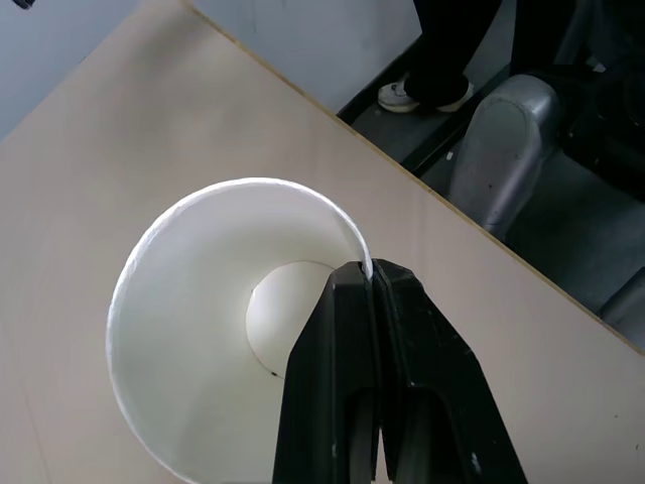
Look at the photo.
Input: Is the spot at pixel x=525, y=179 nearer the camera than the spot at pixel x=355, y=274 is? Answer yes or no.
Output: No.
Input: Is the spot at pixel x=333, y=295 nearer the camera than the spot at pixel x=400, y=96 is? Answer yes or no.
Output: Yes.
Input: Is the spot at pixel x=287, y=270 nearer the camera than the spot at pixel x=409, y=278 is? Answer yes or no.
Output: No.
Input: Give the depth of the spot at pixel x=355, y=341 relative to the camera. Measure in meters.
Output: The depth of the spot at pixel x=355, y=341 is 0.065 m.
Input: need distance the spot at pixel x=287, y=270 to the spot at pixel x=333, y=295
Measure in meters.
Output: The Euclidean distance from the spot at pixel x=287, y=270 to the spot at pixel x=333, y=295 measures 0.078 m.
